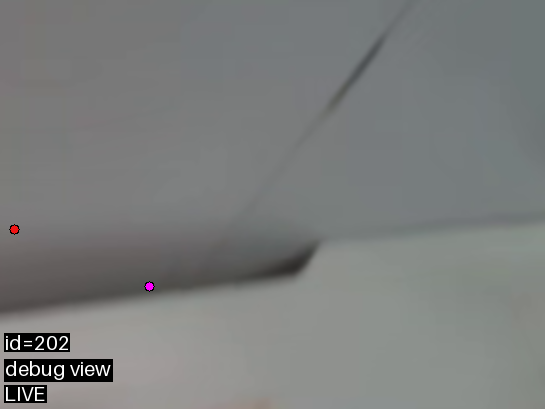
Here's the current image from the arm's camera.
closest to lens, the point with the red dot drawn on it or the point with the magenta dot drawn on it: point with the red dot drawn on it
